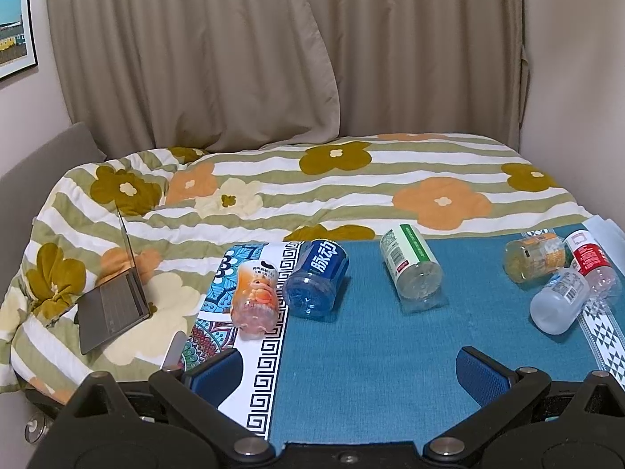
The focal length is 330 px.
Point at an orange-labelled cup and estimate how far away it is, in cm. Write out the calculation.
Location: (253, 297)
Endpoints: (232, 299), (278, 299)
Span in the image = 278 - 232 = 46 px
True span ~ 5.4 cm
Depth = focal length * true span / span in the image = 330 * 5.4 / 46 = 38.7 cm
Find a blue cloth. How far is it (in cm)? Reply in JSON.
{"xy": [378, 357], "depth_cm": 36.2}
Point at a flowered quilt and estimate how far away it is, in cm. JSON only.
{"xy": [338, 188], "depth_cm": 100.4}
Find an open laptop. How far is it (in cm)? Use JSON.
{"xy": [113, 305], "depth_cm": 69.6}
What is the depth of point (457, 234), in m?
0.809
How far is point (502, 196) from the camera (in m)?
0.918
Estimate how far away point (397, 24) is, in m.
1.088
